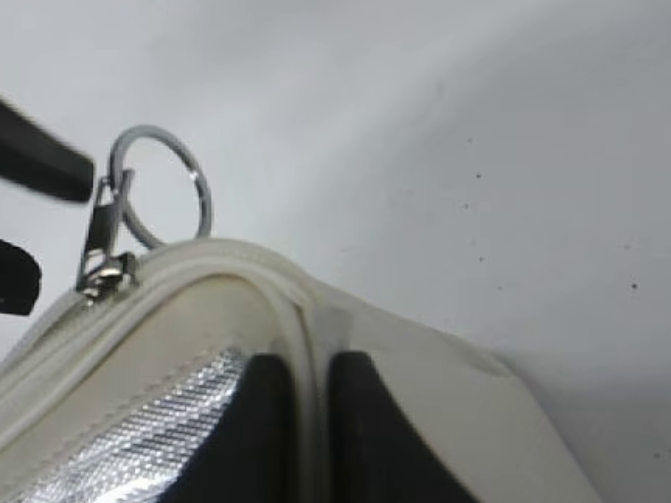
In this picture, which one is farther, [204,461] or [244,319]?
[244,319]

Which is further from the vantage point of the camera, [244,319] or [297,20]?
[297,20]

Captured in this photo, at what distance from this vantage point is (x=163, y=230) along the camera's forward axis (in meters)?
0.33

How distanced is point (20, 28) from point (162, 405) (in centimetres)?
37.5

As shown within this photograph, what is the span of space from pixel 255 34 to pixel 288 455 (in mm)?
270

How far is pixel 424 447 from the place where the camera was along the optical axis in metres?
0.09

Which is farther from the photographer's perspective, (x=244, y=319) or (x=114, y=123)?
(x=114, y=123)

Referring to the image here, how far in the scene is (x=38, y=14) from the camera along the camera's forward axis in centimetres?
42.3

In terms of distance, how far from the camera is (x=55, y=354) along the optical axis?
0.13 m

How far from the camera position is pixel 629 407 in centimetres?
22.2

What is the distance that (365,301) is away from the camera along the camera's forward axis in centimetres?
27.2

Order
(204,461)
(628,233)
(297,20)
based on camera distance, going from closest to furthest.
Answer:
(204,461) < (628,233) < (297,20)

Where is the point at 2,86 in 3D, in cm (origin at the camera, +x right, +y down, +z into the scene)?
(-18.4, -9.1, 42.1)

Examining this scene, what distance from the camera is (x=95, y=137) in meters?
0.37

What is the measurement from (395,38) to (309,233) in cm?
8.3

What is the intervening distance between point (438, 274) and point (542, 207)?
0.133 ft

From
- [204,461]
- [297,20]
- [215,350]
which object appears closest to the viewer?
[204,461]

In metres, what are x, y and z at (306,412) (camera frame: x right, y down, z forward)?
(-0.004, 0.022, 0.103)

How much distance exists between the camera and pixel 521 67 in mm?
268

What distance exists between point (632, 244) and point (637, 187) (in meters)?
0.02

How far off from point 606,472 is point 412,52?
16.5cm

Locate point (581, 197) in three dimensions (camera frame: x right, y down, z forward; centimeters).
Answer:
(7.8, -1.7, 24.5)

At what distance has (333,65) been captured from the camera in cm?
31.0
